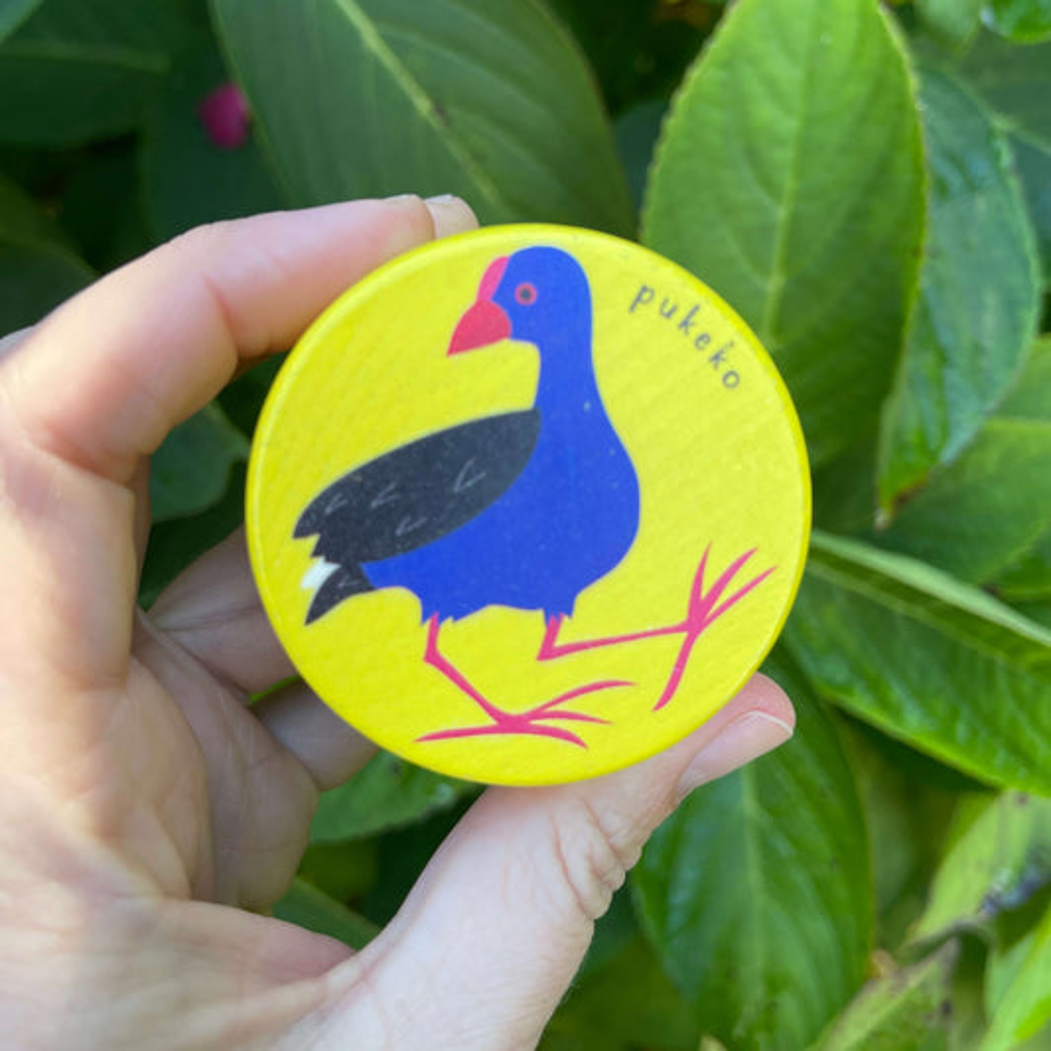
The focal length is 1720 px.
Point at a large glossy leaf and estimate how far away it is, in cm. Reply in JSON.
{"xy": [959, 292], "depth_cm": 24.1}
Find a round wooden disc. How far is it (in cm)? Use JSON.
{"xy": [527, 505], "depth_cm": 19.2}
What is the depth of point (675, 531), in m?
0.20
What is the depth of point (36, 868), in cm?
18.8
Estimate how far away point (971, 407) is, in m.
0.23
